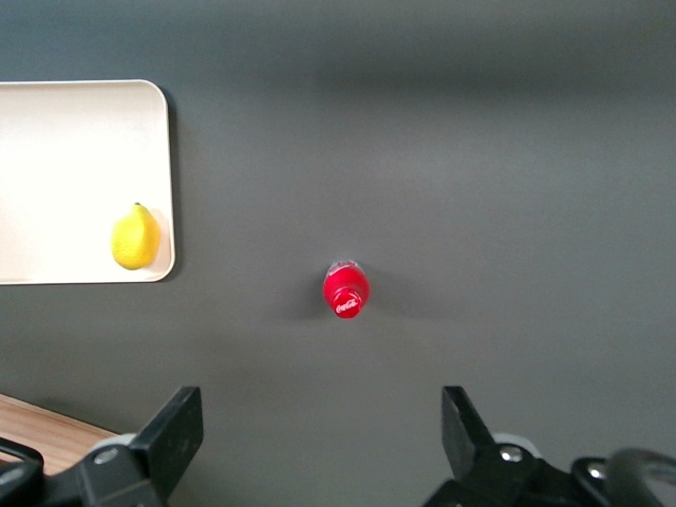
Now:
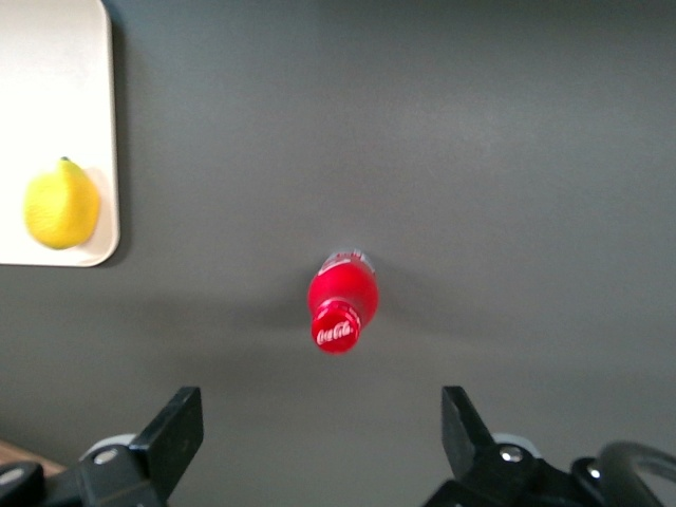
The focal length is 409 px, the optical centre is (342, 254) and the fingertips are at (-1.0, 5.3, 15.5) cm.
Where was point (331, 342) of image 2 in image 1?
[345, 311]
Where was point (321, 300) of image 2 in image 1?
[334, 290]
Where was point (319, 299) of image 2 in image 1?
[332, 290]
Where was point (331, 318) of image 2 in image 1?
[346, 299]
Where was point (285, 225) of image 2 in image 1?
[298, 244]
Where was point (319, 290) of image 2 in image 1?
[331, 285]
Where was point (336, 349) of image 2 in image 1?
[348, 316]
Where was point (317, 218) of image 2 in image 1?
[321, 237]
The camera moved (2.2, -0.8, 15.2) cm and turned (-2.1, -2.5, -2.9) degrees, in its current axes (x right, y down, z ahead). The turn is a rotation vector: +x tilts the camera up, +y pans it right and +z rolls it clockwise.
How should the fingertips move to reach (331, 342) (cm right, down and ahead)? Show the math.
Match in image 1: (345, 311)
Lens distortion: small
With the camera's turn undone = (345, 311) rotated by (2.1, 2.5, 2.9) degrees = (360, 296)
Parallax in y = 296 - 342 = -46 px
Pixels from centre = 296 - 254 = 42 px
Depth = (focal length * move down - pixels from centre * move ahead) / parallax = (409 * (-0.8) - 42 * 15.2) / (-46) = (-327.2 - 638.4) / (-46) = -965.6 / (-46) = 21.0 cm
Right of the camera = (x - centre x) * depth / focal length = (331 - 342) * 21.0 / 409 = -0.6 cm
Down from the camera = (y - centre y) * depth / focal length = (342 - 254) * 21.0 / 409 = 4.5 cm
From the fingertips = (right, down, depth) - fingertips = (-0.6, 4.5, 21.0) - (-1.0, 5.3, 15.5) = (0.4, -0.8, 5.5) cm
Would the fingertips close on that exact spot? no
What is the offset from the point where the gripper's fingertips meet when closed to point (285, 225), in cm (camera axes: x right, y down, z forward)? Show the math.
Match in image 1: (298, 244)
Lens distortion: small
With the camera's turn undone = (298, 244) rotated by (2.1, 2.5, 2.9) degrees = (317, 227)
Parallax in x = 317 - 285 = 32 px
Pixels from centre = 317 - 342 = -25 px
Depth = (focal length * move right - pixels from centre * move ahead) / parallax = (409 * 2.2 - (-25) * 15.2) / 32 = (899.8 - (-380)) / 32 = 1279.8 / 32 = 40.0 cm
Right of the camera = (x - centre x) * depth / focal length = (285 - 342) * 40.0 / 409 = -5.6 cm
Down from the camera = (y - centre y) * depth / focal length = (225 - 254) * 40.0 / 409 = -2.8 cm
From the fingertips = (right, down, depth) - fingertips = (-5.6, -2.8, 40.0) - (-1.0, 5.3, 15.5) = (-4.6, -8.1, 24.5) cm
Would the fingertips close on that exact spot? no
